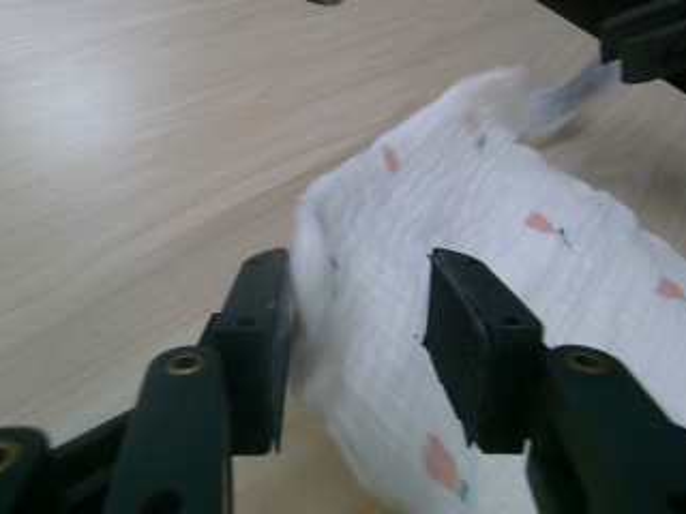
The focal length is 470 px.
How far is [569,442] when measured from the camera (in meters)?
0.061

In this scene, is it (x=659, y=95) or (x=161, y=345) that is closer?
(x=161, y=345)

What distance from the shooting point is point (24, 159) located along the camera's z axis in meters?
0.202

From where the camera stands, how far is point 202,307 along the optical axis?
0.185 m

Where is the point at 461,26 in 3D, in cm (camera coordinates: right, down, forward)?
(10.3, -20.0, 41.0)

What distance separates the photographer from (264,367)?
0.239 feet

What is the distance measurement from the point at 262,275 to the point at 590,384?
0.191 ft

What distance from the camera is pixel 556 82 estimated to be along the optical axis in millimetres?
395

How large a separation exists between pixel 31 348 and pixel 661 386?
26.3cm

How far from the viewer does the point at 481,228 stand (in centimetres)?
24.6

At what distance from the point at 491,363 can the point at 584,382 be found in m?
0.013

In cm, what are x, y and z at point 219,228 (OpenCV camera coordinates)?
(-5.7, -1.3, 21.0)

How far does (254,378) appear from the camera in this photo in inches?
2.88

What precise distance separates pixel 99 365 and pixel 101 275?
3.9 centimetres

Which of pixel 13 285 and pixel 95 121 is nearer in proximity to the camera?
pixel 13 285

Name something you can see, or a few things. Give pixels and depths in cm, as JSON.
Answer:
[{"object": "cloth", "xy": [526, 266], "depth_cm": 23.8}]

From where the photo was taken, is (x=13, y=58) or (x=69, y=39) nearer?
(x=13, y=58)

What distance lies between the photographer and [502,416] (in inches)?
3.04
